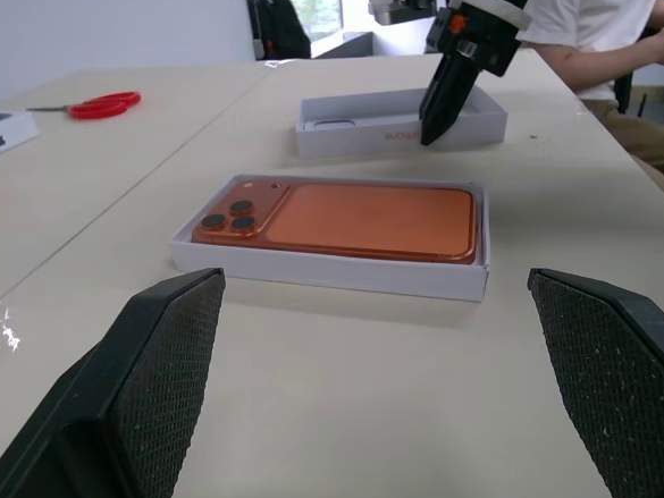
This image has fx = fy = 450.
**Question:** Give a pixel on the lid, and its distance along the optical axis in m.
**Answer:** [359, 141], 0.382 metres

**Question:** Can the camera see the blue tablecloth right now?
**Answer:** No.

